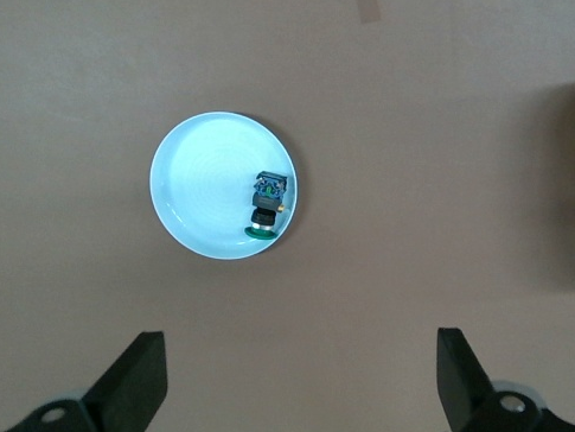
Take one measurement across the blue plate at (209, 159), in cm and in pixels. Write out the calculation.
Real size ≈ 18.6 cm
Opposite edges: (156, 152), (291, 219)
Size in the image = √((291 − 156)² + (219 − 152)²) = 151 px
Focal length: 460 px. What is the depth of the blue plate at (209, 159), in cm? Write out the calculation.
Distance from the camera = focal length × real size / size in the image = 460 × 18.6 / 151 = 56.7 cm
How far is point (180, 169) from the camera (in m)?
0.58
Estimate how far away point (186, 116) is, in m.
0.57
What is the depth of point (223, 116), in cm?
55.6
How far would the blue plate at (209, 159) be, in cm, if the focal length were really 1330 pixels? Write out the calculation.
Distance from the camera = focal length × real size / size in the image = 1330 × 18.6 / 151 = 163.8 cm
